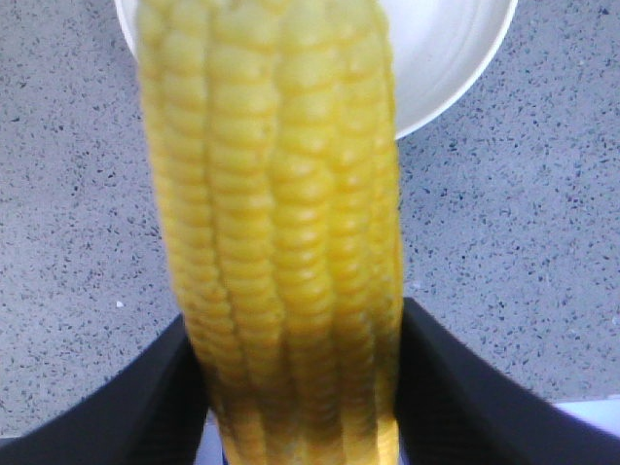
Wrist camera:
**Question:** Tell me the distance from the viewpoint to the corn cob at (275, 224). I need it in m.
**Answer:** It's 0.079 meters away.

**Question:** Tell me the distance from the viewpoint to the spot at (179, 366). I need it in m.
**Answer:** It's 0.091 meters away.

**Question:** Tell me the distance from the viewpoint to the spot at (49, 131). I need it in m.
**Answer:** It's 0.261 meters away.

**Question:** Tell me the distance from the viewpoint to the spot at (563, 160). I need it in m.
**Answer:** It's 0.242 meters away.

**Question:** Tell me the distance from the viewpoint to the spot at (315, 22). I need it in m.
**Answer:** It's 0.069 meters away.

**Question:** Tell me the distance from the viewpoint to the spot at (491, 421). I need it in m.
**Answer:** It's 0.071 meters away.

